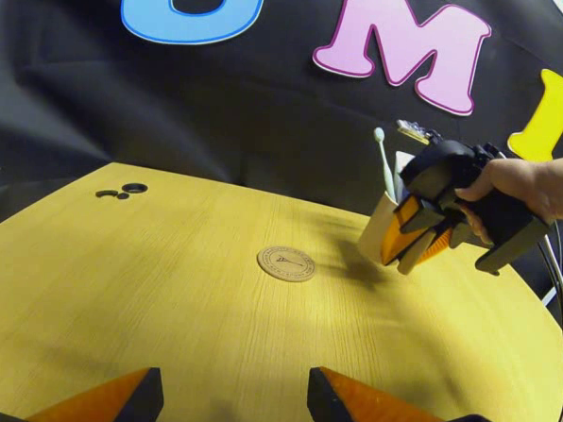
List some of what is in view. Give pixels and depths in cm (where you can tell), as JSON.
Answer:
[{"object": "yellow wooden table", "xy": [164, 319], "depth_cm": 28.3}, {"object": "cup", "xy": [375, 229]}, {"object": "round coaster", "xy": [287, 263], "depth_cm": 44.9}, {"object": "toothbrush", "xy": [383, 154]}]

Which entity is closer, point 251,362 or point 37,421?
point 37,421

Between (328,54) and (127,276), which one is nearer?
(127,276)

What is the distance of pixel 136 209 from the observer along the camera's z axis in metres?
0.50

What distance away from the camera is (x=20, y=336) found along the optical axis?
18.7 cm

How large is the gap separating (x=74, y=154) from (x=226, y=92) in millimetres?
396

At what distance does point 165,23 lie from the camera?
0.44 m

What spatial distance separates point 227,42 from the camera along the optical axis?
0.48 metres

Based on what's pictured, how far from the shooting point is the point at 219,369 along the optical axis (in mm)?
241

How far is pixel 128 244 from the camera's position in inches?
15.56

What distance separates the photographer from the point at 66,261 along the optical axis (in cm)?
31.5

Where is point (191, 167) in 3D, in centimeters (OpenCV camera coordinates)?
(-20.7, -11.8, 67.6)

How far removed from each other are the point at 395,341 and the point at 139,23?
0.73 meters

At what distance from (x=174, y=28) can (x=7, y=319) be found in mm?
589

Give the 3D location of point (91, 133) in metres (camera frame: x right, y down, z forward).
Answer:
(-0.430, -0.219, 0.582)

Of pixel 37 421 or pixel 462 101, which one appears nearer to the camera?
pixel 37 421

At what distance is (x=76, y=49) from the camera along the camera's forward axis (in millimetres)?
441

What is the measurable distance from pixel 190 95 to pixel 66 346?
54.9 cm
